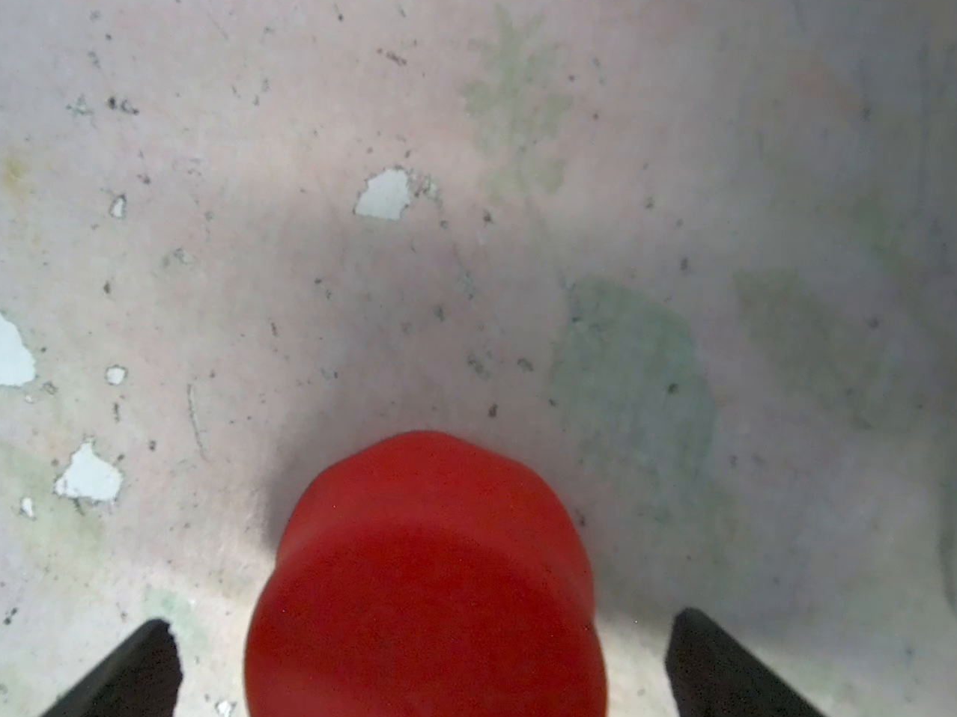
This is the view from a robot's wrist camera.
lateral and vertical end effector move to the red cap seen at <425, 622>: right by 0.2 cm; up by 1.8 cm
